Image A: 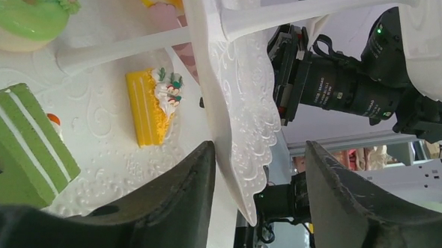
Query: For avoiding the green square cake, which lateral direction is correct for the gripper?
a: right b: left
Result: a: right
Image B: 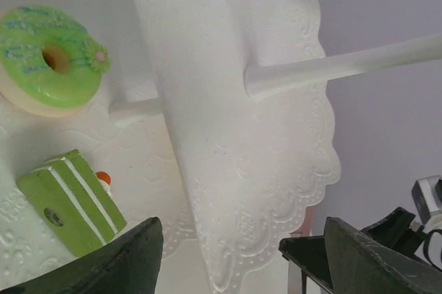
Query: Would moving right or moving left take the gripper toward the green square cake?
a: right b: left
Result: b: left
